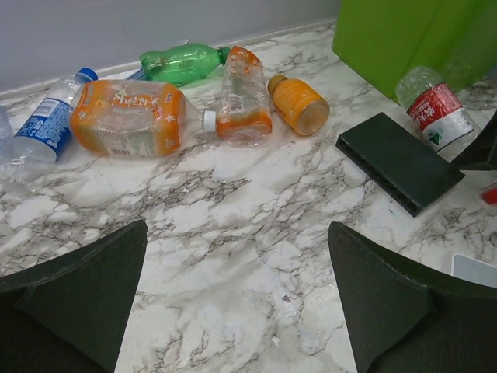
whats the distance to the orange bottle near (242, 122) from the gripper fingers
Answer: 0.331 m
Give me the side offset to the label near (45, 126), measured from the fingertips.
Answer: 0.275 m left
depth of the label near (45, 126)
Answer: 0.412 m
